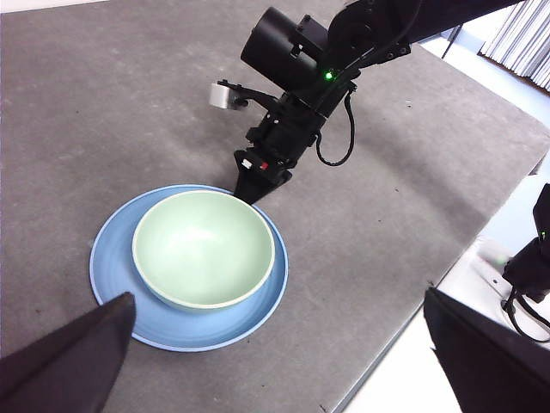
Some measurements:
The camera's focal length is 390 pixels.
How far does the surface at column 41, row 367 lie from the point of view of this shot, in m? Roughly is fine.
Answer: 0.08m
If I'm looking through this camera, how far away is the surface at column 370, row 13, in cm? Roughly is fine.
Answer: 35cm
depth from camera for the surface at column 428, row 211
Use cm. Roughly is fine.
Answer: 59cm
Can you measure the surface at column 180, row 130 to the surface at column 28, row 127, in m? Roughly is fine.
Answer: 0.19m
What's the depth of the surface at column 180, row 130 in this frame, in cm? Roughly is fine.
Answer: 57cm
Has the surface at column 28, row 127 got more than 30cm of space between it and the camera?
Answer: Yes
